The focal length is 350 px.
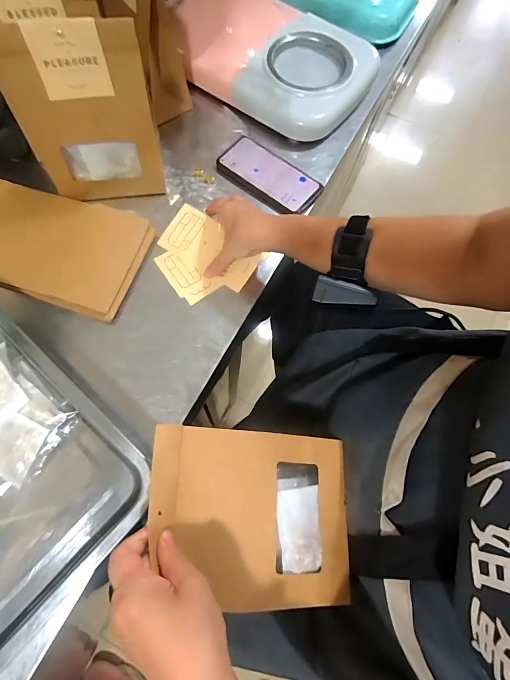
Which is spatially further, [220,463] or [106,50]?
[106,50]

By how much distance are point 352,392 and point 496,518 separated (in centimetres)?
20.7

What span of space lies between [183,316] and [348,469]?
0.274 m

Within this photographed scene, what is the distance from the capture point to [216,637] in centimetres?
22.1

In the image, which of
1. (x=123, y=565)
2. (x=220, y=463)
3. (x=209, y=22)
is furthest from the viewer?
(x=209, y=22)

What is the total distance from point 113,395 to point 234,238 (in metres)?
0.249

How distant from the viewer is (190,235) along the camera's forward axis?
19.76 inches

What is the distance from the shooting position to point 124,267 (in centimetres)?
48.0

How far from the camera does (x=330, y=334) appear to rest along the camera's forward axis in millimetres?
535

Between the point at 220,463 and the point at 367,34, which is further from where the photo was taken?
the point at 367,34

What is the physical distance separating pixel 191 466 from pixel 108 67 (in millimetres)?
440

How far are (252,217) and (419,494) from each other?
0.335 m

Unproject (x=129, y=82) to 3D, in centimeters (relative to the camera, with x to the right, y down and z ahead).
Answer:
(-14.7, -29.7, 41.1)

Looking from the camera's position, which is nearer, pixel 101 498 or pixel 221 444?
pixel 221 444

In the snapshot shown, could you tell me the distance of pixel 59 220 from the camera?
484 millimetres

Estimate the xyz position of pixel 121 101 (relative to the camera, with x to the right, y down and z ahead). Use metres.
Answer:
(-0.161, -0.284, 0.425)

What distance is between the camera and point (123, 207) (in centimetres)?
53.3

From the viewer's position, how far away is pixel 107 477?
39.5 centimetres

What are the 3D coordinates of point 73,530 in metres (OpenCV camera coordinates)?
(-0.199, 0.209, 0.371)

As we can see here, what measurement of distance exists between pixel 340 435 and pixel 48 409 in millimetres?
328

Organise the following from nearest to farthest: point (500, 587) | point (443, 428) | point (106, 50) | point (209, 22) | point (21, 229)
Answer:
1. point (500, 587)
2. point (443, 428)
3. point (106, 50)
4. point (21, 229)
5. point (209, 22)

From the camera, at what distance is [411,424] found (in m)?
0.304

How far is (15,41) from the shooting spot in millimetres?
364
